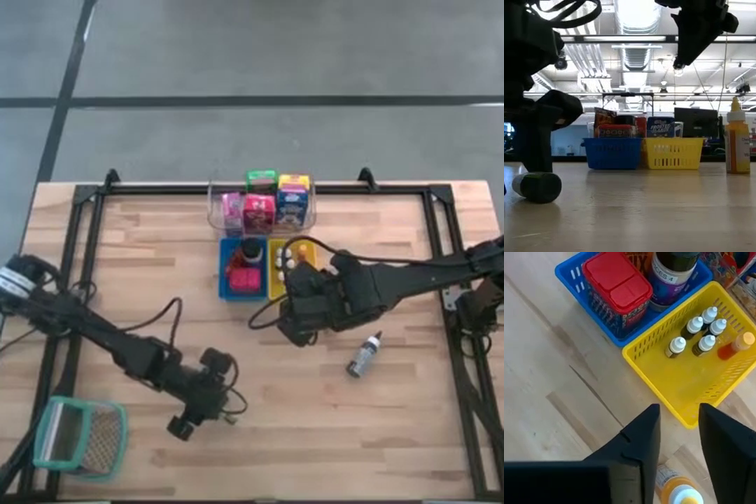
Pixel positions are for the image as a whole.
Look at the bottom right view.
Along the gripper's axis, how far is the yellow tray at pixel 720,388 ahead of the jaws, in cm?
15.7 centimeters ahead.
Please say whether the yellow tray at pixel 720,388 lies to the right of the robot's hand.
Yep
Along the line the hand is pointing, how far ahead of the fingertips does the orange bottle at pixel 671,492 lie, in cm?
Around 5.4 centimeters forward.
